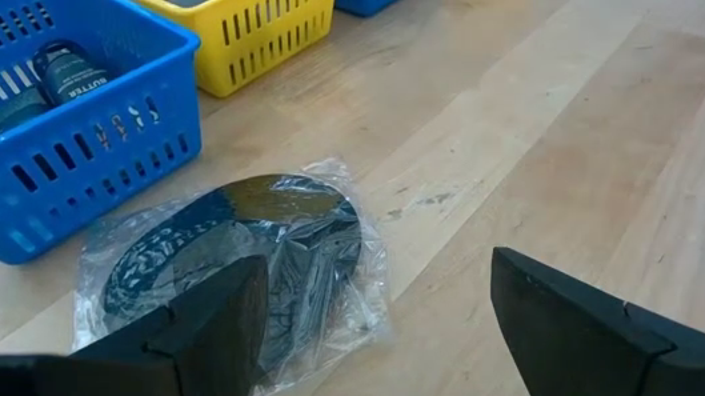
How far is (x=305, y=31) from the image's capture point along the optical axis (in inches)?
9.72

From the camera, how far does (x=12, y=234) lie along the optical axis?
5.94 inches

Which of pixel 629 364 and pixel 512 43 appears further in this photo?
pixel 512 43

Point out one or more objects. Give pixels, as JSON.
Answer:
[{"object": "clear plastic pouch", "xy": [296, 254]}]

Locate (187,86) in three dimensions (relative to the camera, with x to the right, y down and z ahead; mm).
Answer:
(-67, -46, 172)

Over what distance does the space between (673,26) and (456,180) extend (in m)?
0.184

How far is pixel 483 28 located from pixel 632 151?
0.401 ft

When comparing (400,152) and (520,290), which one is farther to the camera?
(400,152)

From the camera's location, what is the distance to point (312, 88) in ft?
0.764

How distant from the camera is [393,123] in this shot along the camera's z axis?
0.207 metres

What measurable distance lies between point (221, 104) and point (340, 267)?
0.127m

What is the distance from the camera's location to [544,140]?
0.192 meters

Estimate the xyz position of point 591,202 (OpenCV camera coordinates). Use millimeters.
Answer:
(91, 1, 167)

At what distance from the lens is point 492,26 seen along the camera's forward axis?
0.266m

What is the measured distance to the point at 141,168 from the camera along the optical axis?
0.597 ft

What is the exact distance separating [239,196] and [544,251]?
0.375ft

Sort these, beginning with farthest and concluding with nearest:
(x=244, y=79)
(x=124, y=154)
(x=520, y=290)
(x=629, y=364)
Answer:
(x=244, y=79)
(x=124, y=154)
(x=520, y=290)
(x=629, y=364)

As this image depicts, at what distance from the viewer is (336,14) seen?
0.290 m
